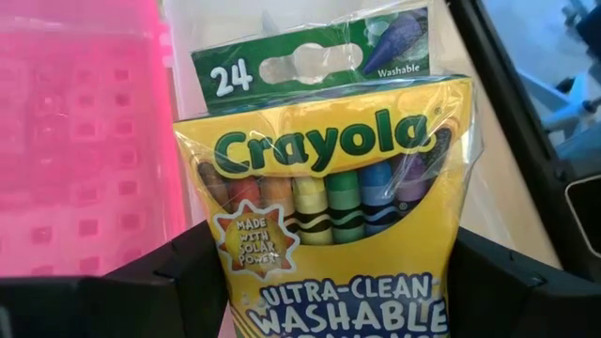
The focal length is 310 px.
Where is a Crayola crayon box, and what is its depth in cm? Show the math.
Location: (331, 170)
Endpoints: (210, 224), (461, 204)
Apparent span = √((461 − 210)² + (224 − 204)²) = 252 px
True span ≈ 6.2 cm
Distance = focal length × true span / apparent span = 310 × 6.2 / 252 = 7.6 cm
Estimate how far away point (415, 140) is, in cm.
6.8
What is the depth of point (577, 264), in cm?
17.2
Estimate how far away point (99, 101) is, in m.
0.167
